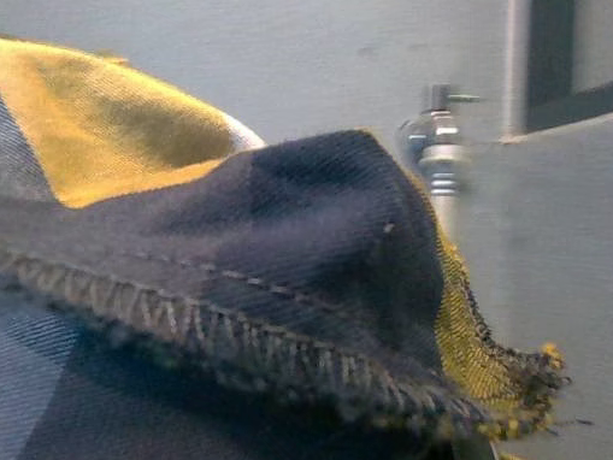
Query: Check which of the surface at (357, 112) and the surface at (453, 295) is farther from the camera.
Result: the surface at (357, 112)
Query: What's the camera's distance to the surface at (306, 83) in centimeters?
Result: ~51 centimeters
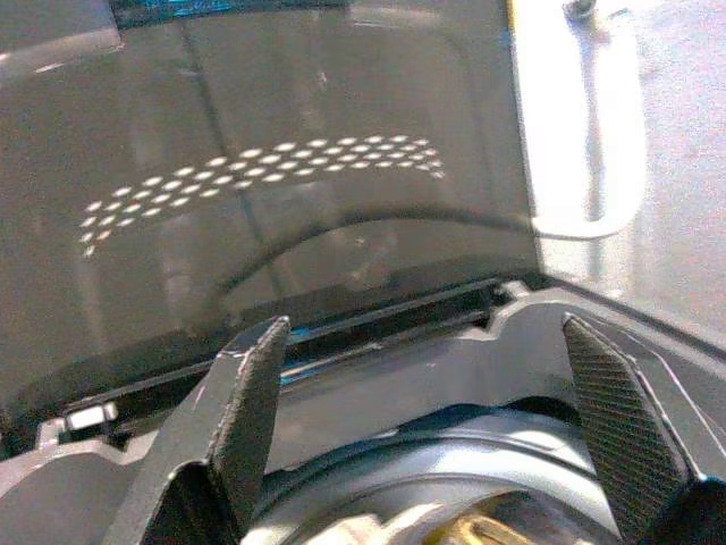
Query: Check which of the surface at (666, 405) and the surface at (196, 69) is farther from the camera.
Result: the surface at (196, 69)
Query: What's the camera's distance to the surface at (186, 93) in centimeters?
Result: ~30 centimeters
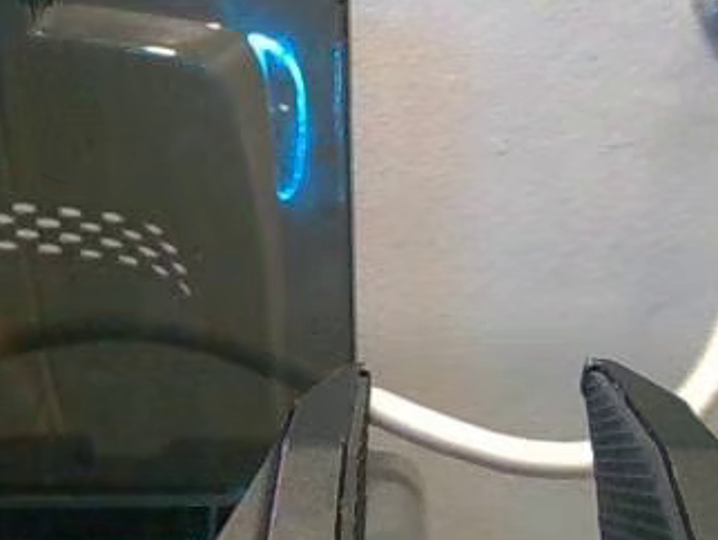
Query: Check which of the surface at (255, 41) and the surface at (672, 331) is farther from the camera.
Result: the surface at (672, 331)
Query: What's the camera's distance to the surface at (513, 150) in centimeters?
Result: ~58 centimeters
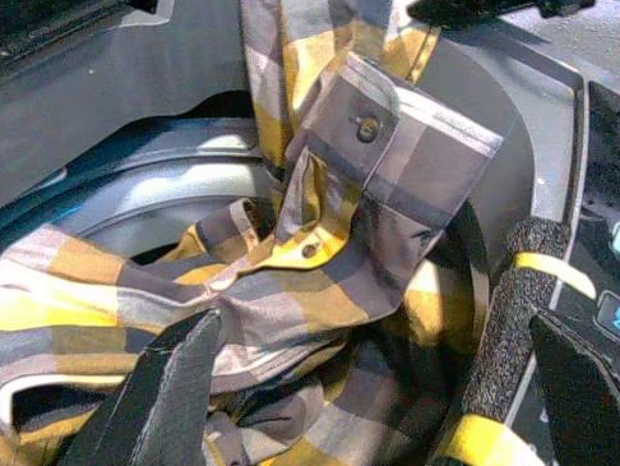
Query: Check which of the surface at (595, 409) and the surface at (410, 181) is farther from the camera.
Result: the surface at (410, 181)
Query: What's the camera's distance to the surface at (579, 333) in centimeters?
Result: ~9 centimeters
